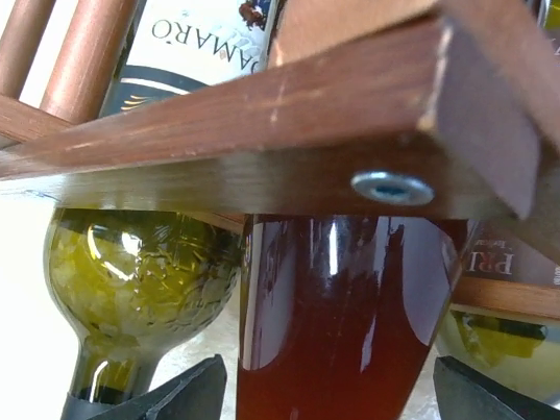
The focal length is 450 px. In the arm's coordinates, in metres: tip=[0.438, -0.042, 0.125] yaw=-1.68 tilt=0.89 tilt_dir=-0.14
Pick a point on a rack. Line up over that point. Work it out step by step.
Rack: pixel (467, 115)
Where the gripper would land: (329, 367)
Offset right in the picture ≈ 0.006 m
Offset up in the picture ≈ 0.029 m
Picture right, in the arm's axes = (cos(yaw), sin(yaw)) = (cos(-1.68), sin(-1.68)) = (-0.109, -0.994)
Picture up, in the arm's axes = (-sin(yaw), cos(yaw)) = (0.994, -0.109)
Move = offset right × picture right + offset up × picture up = 0.006 × (-0.109, -0.994) + 0.029 × (0.994, -0.109) = (0.028, -0.009) m
New position = tip + move = (0.438, -0.042) + (0.028, -0.009) = (0.466, -0.051) m
Distance to move = √(0.028² + (-0.009)²) = 0.029 m
Lined up before the move (within 0.02 m)? 0.029 ≥ 0.02, so no
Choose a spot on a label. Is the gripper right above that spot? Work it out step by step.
Label: pixel (200, 39)
Where the gripper would land: (329, 367)
Offset right in the picture ≈ -0.046 m
Offset up in the picture ≈ 0.114 m
Picture right, in the arm's axes = (cos(yaw), sin(yaw)) = (cos(-1.68), sin(-1.68)) = (-0.109, -0.994)
Picture up, in the arm's axes = (-sin(yaw), cos(yaw)) = (0.994, -0.109)
Move = offset right × picture right + offset up × picture up = -0.046 × (-0.109, -0.994) + 0.114 × (0.994, -0.109) = (0.118, 0.033) m
New position = tip + move = (0.438, -0.042) + (0.118, 0.033) = (0.556, -0.009) m
Distance to move = √(0.118² + 0.033²) = 0.123 m
Lined up (within 0.02 m)? 0.123 ≥ 0.02, so no
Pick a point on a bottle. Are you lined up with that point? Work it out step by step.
Bottle: pixel (142, 266)
Where the gripper would land: (329, 367)
Offset right in the picture ≈ -0.066 m
Offset up in the picture ≈ 0.035 m
Picture right, in the arm's axes = (cos(yaw), sin(yaw)) = (cos(-1.68), sin(-1.68)) = (-0.109, -0.994)
Picture up, in the arm's axes = (-sin(yaw), cos(yaw)) = (0.994, -0.109)
Move = offset right × picture right + offset up × picture up = -0.066 × (-0.109, -0.994) + 0.035 × (0.994, -0.109) = (0.042, 0.062) m
New position = tip + move = (0.438, -0.042) + (0.042, 0.062) = (0.480, 0.020) m
Distance to move = √(0.042² + 0.062²) = 0.075 m
Lined up (within 0.02 m)? 0.075 ≥ 0.02, so no
